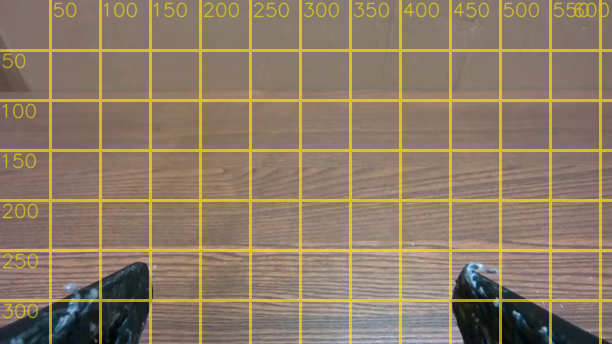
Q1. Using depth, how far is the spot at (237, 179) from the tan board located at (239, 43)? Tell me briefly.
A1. Somewhere around 29.6 cm.

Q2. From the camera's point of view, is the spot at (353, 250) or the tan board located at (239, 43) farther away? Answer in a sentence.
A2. That's the tan board located at (239, 43).

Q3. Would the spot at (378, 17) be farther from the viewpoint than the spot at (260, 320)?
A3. Yes

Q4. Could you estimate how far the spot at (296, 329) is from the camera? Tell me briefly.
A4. Roughly 22.3 cm from the viewpoint.

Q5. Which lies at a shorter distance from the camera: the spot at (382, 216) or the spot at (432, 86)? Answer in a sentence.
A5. The spot at (382, 216) is the nearer one.

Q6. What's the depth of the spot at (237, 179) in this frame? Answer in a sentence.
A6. Its depth is about 36.6 cm.

